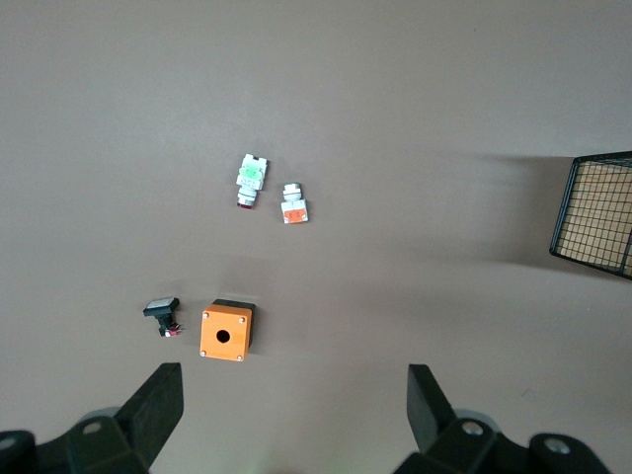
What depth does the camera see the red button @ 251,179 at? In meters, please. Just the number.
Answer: 0.601
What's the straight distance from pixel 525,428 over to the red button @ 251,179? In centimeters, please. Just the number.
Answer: 63.9
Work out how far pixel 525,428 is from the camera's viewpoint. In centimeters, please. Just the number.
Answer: 66.8
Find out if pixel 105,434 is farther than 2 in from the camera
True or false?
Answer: true
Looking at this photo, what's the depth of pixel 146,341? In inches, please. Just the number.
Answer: 26.6
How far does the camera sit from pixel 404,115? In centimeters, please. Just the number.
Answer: 59.8
